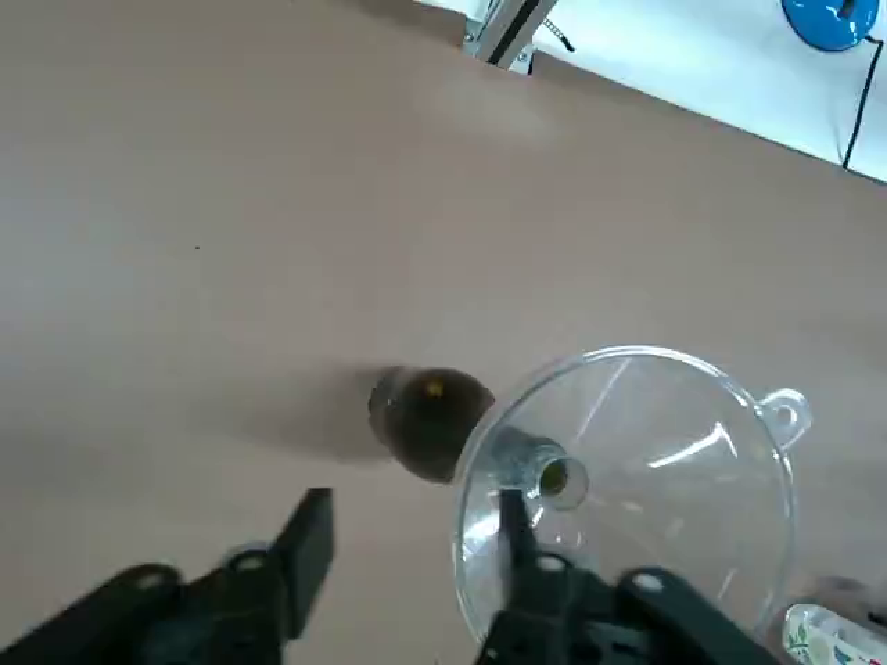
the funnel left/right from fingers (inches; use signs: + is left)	-3.4
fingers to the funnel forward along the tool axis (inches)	2.9
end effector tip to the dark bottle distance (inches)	8.1
